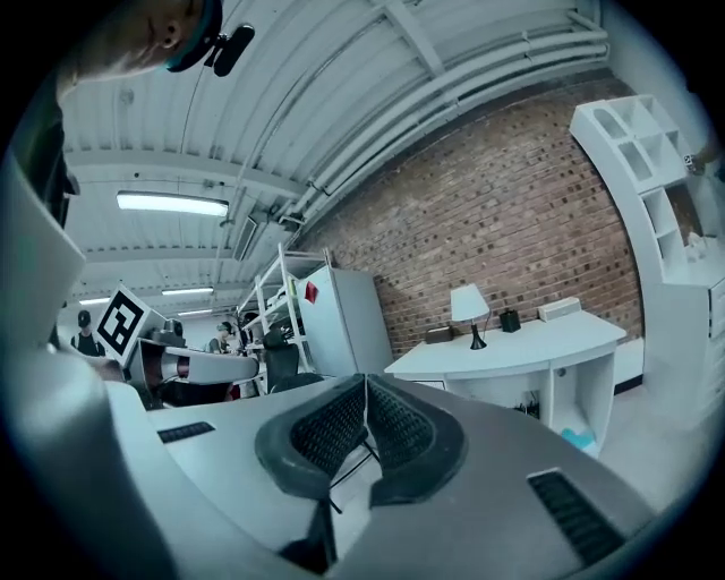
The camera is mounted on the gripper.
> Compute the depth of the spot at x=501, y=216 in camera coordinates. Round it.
1.0 metres
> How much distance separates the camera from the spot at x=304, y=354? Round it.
1.5 metres
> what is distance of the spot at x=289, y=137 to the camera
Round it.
1.3 metres
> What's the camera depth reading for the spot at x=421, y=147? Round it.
1.3 metres
